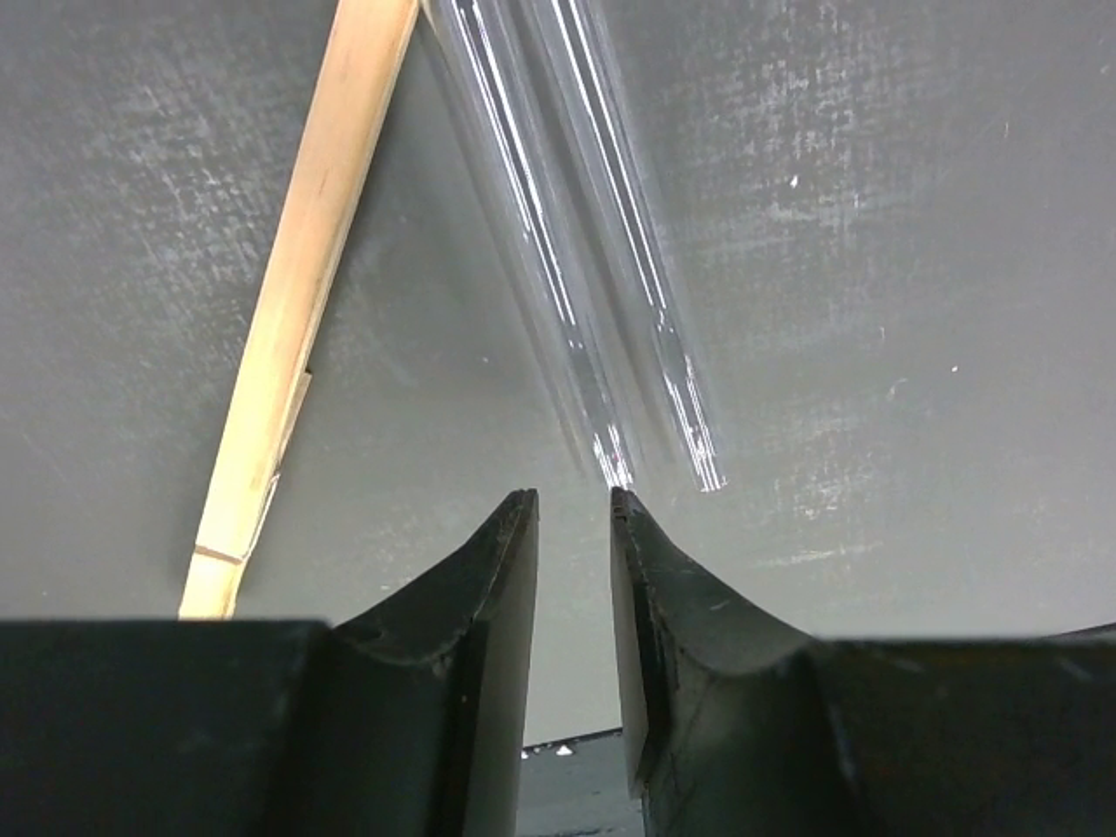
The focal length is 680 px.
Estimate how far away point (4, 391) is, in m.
0.16
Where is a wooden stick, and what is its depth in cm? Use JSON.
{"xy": [370, 35], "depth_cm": 12.1}
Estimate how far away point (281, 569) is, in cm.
20.3
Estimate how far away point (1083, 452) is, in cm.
20.2
